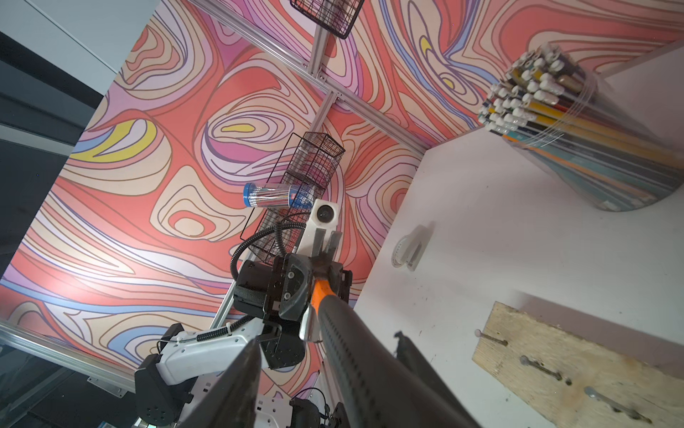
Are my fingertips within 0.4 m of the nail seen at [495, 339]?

yep

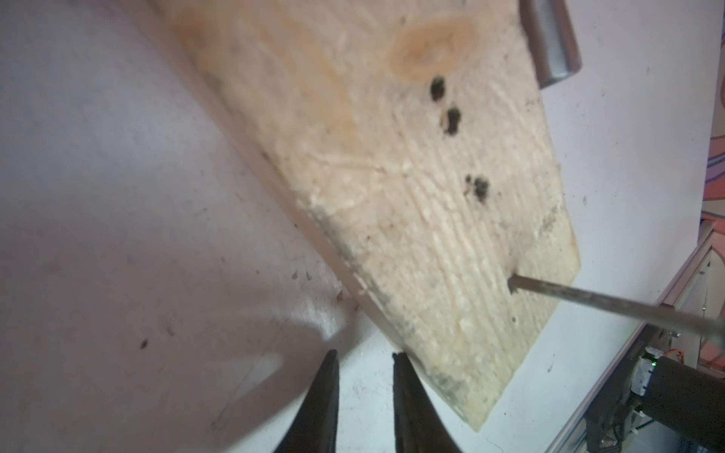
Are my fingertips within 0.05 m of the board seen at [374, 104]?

nope

